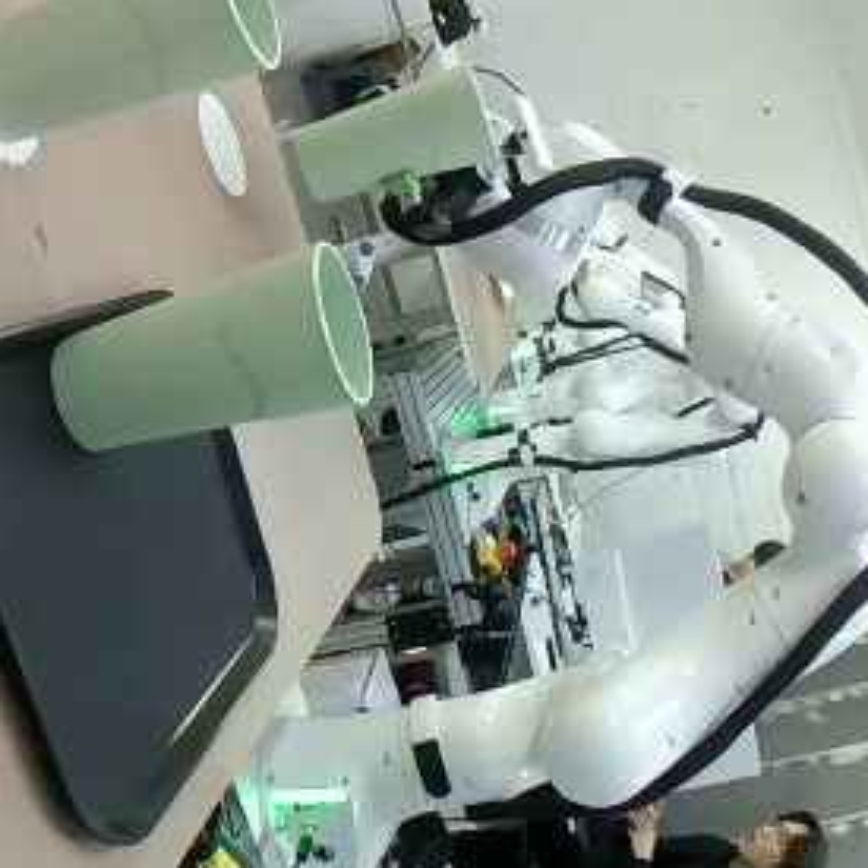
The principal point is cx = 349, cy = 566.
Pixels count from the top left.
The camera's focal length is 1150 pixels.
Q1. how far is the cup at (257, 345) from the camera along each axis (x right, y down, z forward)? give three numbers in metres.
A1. (-0.040, -0.105, 0.552)

